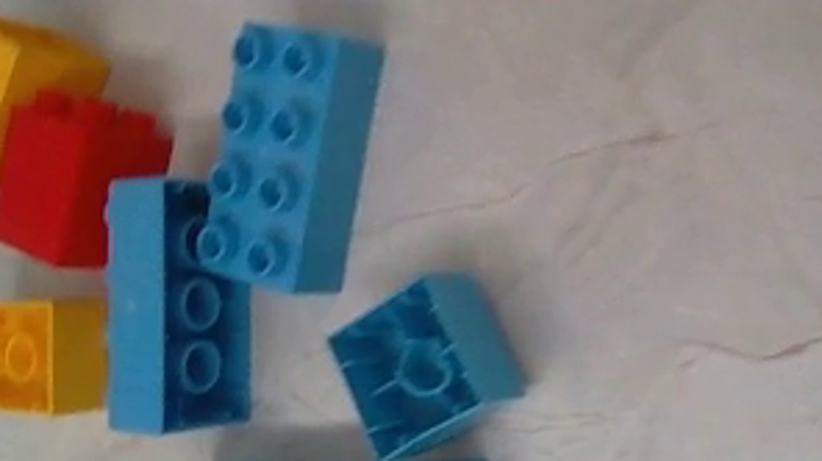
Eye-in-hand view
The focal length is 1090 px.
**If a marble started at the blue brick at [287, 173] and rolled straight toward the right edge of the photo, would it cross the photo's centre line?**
Yes.

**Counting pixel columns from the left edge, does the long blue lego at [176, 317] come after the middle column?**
No.

